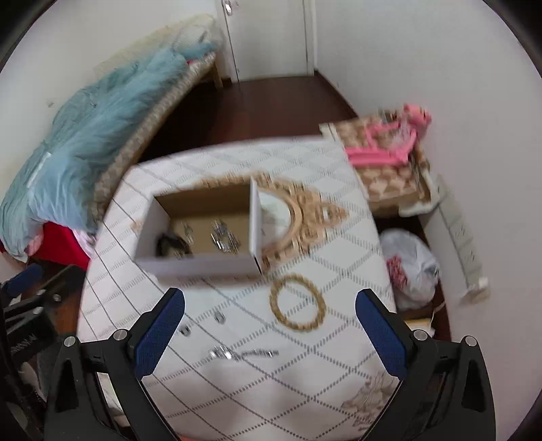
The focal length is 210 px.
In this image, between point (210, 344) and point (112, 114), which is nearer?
point (210, 344)

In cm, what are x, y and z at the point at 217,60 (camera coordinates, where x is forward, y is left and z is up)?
(164.0, 55.9, 181.7)

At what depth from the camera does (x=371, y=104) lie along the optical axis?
921 millimetres

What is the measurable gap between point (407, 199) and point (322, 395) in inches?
25.70

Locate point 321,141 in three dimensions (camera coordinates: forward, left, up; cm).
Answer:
(43.7, -11.9, 20.4)

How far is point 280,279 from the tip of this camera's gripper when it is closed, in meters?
0.159

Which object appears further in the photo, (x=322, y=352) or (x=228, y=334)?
(x=228, y=334)

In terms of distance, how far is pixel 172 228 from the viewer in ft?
1.138

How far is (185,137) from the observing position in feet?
4.357

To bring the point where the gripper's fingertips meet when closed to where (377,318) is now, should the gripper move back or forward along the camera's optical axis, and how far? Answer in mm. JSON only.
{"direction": "back", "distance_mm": 49}

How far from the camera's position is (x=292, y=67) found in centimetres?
177.9

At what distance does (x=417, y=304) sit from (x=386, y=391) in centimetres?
53.1

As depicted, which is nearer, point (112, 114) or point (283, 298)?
point (283, 298)

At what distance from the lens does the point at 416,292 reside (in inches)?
20.08

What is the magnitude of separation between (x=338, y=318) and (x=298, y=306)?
5.6cm

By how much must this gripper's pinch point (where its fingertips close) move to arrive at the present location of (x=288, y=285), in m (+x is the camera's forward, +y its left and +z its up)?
(0.149, -0.025, -0.038)

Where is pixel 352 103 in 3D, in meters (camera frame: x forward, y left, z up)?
(1.178, -0.580, 0.881)

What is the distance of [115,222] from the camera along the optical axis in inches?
14.92

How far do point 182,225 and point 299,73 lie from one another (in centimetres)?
236.1

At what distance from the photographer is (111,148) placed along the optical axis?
1.635 feet

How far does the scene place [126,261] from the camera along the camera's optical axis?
324 mm

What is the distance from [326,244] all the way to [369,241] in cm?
7.0

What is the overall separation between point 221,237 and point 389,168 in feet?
2.212

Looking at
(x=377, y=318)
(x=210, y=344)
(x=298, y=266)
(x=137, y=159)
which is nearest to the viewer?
(x=377, y=318)

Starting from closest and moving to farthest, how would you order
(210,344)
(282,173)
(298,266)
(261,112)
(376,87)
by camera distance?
(210,344)
(298,266)
(282,173)
(376,87)
(261,112)

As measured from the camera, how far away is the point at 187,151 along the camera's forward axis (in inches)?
48.26

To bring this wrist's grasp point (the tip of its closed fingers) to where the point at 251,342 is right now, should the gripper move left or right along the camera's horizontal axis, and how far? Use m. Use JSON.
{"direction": "left", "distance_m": 0.024}
